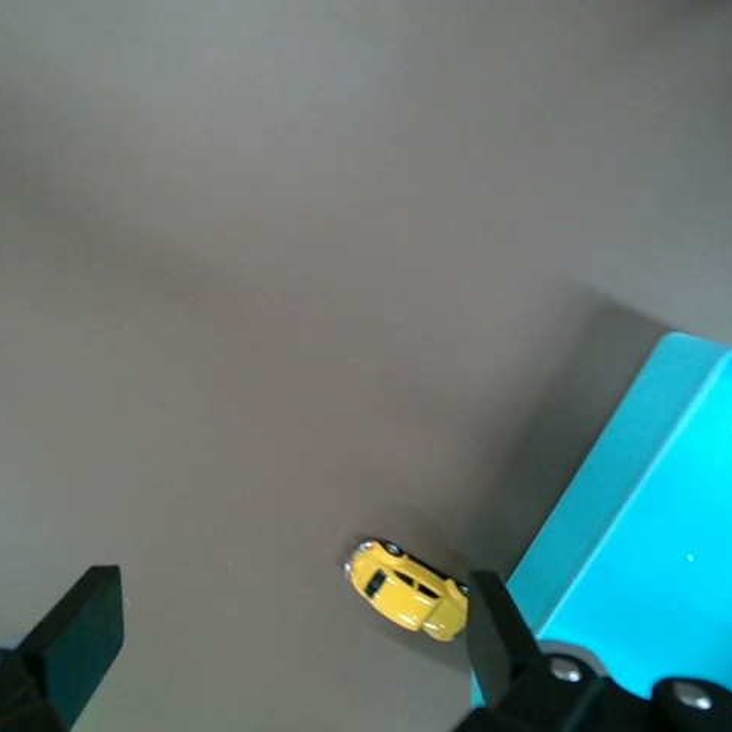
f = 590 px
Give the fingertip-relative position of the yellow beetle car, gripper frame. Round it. Right: 6cm, then down: 14cm, then forward: 28cm
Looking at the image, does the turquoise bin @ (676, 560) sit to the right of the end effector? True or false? True
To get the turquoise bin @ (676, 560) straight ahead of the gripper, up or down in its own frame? Down
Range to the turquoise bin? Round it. 45cm
